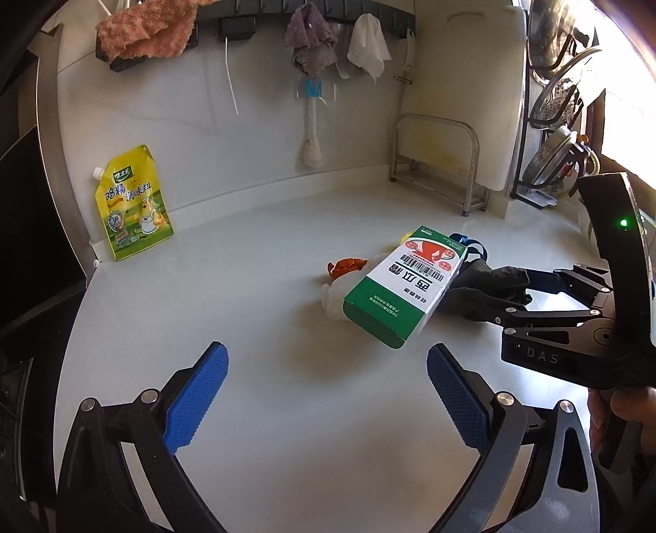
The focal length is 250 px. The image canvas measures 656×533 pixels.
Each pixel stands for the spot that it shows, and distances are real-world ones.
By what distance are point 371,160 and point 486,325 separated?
0.438 metres

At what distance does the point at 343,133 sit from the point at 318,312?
0.388m

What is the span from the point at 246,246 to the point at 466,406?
329 mm

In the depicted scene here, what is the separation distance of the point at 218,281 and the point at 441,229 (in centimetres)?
33.1

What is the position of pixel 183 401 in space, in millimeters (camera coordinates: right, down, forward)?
(-49, 43, 67)

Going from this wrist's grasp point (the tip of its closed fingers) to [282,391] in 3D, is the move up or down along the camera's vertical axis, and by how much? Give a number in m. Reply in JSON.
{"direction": "down", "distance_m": 0.054}

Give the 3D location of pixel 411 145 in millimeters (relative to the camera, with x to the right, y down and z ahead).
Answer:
(176, -276, 466)

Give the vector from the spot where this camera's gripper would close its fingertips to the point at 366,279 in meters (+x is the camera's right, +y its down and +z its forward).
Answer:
(0.027, -0.031, 0.047)

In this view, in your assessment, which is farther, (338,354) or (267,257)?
(267,257)

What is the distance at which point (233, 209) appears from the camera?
0.436 meters

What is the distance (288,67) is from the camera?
330 millimetres

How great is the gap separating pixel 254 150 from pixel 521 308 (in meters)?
0.454

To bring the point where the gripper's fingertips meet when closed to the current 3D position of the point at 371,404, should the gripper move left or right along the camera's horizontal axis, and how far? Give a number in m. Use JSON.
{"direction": "right", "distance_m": 0.031}

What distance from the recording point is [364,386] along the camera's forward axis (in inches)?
6.90

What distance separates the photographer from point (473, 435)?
61 millimetres

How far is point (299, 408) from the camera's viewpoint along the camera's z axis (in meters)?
0.163

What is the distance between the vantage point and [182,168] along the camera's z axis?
35.3 centimetres

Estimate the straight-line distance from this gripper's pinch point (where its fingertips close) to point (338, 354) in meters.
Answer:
0.076

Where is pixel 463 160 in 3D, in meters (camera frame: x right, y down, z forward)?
(0.238, -0.201, 0.363)

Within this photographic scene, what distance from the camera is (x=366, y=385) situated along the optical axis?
176 millimetres

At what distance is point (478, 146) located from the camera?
0.323 metres

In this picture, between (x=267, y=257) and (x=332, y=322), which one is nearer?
(x=332, y=322)

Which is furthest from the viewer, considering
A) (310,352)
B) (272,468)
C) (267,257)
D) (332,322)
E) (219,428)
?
(267,257)

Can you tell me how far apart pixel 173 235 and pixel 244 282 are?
228mm

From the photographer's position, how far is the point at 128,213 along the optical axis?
1.049 feet

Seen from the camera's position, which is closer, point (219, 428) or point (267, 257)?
point (219, 428)

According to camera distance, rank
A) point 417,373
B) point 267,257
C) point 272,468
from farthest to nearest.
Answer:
point 267,257 > point 417,373 > point 272,468
